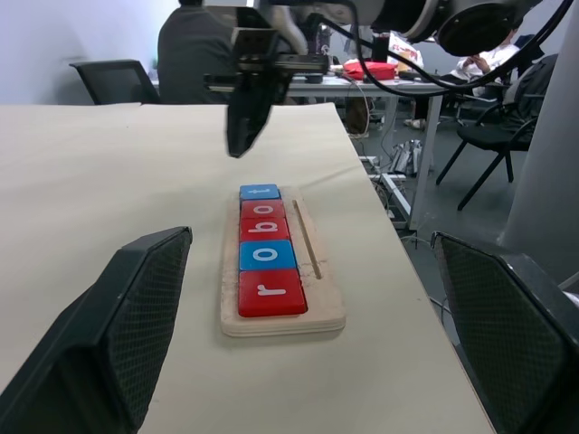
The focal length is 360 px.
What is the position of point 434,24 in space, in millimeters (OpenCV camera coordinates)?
(126, -169, 304)

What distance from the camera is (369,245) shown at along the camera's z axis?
25.7 cm

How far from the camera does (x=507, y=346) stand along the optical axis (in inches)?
2.67

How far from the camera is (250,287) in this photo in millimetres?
197

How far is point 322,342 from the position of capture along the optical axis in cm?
17.6

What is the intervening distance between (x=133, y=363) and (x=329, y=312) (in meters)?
0.131

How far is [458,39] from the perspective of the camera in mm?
305

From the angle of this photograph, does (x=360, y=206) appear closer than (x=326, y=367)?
No

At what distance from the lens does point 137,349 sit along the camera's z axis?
0.067m

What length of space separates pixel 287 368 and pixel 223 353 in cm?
3.2

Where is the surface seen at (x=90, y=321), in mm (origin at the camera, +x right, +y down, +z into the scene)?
(-32, 17, 58)

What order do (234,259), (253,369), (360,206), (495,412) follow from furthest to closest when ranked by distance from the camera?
(360,206) > (234,259) > (253,369) > (495,412)

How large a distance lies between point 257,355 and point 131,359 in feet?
0.363

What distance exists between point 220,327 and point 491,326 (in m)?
0.141

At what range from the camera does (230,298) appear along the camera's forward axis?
19.7 centimetres

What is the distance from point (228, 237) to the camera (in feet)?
0.835

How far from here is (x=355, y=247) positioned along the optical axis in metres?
0.255

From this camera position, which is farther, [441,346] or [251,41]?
[251,41]

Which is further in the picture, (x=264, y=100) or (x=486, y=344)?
(x=264, y=100)

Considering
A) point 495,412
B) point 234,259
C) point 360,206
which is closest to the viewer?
point 495,412

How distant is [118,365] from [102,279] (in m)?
0.017

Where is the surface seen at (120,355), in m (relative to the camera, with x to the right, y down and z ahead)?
(-0.029, 0.024, 0.061)

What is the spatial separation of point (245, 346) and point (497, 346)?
0.410 ft
